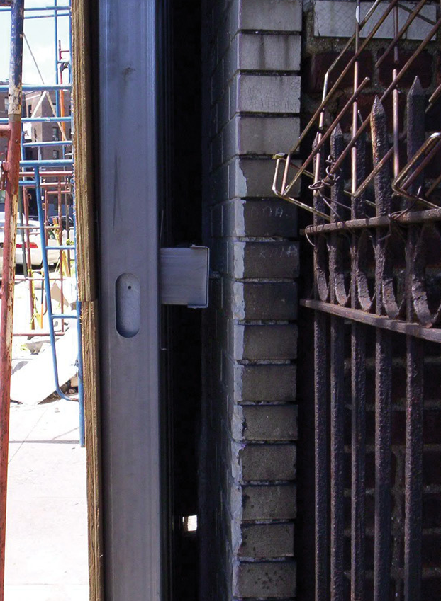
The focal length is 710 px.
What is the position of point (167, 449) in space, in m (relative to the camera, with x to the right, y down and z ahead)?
(-0.15, 0.43, 2.05)

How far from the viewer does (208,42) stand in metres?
2.46

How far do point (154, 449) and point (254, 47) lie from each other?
102 centimetres

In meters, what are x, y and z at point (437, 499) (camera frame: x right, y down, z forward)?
(0.52, 0.48, 1.74)

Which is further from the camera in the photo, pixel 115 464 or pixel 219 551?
pixel 219 551

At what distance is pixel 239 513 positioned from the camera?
1846 millimetres

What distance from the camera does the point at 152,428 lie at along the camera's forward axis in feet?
5.45

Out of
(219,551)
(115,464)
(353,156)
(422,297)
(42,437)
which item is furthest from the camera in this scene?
(42,437)

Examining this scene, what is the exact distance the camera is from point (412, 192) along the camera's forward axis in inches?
47.2

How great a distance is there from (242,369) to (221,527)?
2.02 feet

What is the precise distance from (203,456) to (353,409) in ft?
4.35

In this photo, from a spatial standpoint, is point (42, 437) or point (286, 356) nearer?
point (286, 356)

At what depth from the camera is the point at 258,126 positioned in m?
1.79

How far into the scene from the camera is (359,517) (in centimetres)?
136

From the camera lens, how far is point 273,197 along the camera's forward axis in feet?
5.92

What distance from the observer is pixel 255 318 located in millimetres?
1814

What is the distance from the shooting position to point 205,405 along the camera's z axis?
260 centimetres

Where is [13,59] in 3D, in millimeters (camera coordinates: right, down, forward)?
(-780, -910, 2667)

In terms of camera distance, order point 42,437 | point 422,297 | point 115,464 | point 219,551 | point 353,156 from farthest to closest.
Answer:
point 42,437
point 219,551
point 115,464
point 353,156
point 422,297

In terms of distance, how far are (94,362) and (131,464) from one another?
26cm

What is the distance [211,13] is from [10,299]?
1272mm

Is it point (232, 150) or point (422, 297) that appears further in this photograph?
point (232, 150)

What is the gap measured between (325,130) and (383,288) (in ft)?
1.93
